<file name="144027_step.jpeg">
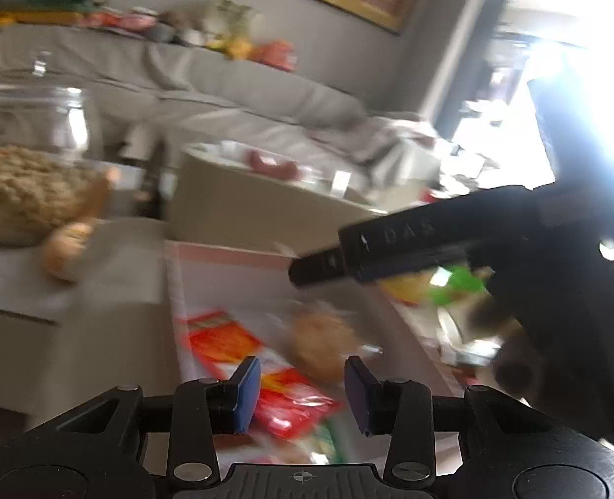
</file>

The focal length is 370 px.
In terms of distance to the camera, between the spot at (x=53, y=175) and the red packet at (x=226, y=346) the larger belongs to the spot at (x=53, y=175).
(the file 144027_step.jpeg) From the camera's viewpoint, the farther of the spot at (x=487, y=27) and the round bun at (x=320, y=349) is the spot at (x=487, y=27).
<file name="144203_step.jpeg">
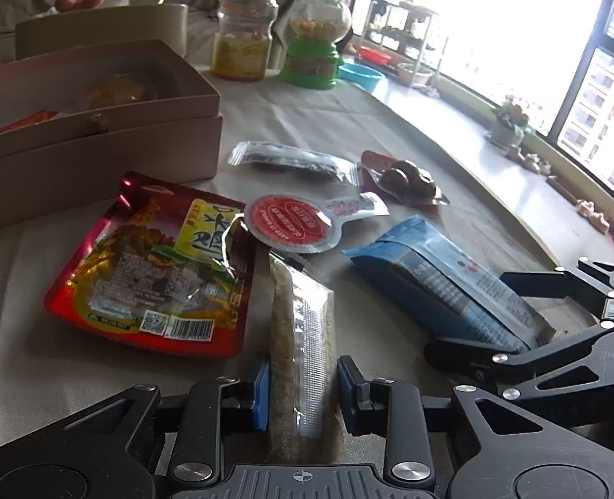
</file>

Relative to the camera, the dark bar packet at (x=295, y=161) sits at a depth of 29.7 cm.
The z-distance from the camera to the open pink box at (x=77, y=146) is 19.2 cm.
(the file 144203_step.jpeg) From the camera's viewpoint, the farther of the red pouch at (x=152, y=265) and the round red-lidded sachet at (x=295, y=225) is the round red-lidded sachet.
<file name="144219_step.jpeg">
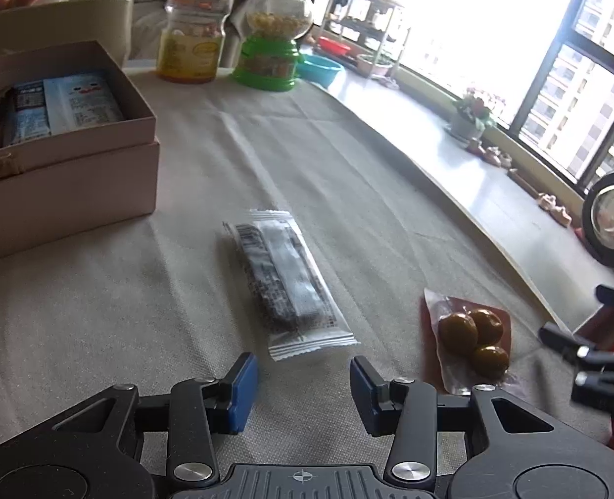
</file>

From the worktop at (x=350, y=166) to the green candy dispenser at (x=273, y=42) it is 21.7 cm.
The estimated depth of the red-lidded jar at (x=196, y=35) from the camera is 37.0 cm.
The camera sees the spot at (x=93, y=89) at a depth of 22.1 cm.
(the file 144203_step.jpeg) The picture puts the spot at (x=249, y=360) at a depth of 16.3 cm.
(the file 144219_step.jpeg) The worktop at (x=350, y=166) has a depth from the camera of 34.5 cm.
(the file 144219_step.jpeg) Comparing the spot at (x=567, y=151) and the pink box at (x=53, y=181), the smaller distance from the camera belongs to the pink box at (x=53, y=181).
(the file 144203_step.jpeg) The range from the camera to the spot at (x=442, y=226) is 29.0 cm.
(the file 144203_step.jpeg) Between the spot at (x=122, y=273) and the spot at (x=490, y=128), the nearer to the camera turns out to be the spot at (x=122, y=273).
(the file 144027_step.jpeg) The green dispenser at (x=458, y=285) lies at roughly 50.4 cm from the camera.
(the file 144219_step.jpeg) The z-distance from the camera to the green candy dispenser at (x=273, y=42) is 42.2 cm.
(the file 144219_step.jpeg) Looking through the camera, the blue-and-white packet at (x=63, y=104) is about 19.8 cm away.
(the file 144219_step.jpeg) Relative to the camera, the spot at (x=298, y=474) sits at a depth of 6.0 cm.
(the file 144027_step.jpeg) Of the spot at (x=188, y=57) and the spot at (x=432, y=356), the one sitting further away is the spot at (x=188, y=57).
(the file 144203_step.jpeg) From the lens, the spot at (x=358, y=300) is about 20.9 cm away.
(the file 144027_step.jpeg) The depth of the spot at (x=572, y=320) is 12.1 cm.
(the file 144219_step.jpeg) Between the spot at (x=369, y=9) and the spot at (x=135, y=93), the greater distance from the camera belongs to the spot at (x=369, y=9).
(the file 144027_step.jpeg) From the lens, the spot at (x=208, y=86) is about 177.4 cm away.
